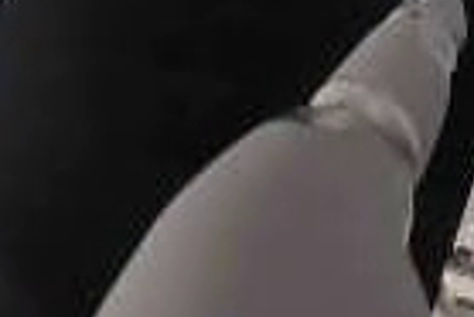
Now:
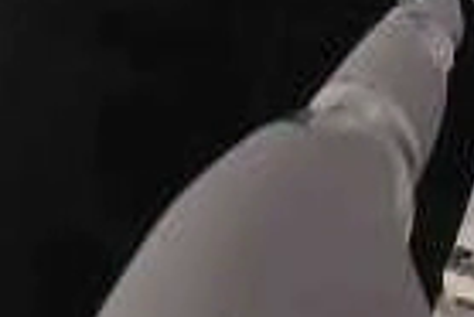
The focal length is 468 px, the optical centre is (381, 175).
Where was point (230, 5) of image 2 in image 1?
[317, 4]
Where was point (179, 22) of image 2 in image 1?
[266, 28]
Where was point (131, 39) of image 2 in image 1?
[219, 52]
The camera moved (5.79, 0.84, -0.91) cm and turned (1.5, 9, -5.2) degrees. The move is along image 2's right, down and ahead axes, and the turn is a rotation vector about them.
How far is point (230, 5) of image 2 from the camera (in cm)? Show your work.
Same point in image 1: (317, 4)
Lens distortion: too large to triangulate
Depth by eye ≈ 86.3 cm
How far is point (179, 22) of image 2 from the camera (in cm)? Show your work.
Same point in image 1: (266, 28)
Lens distortion: too large to triangulate
Depth by eye ≈ 84.7 cm
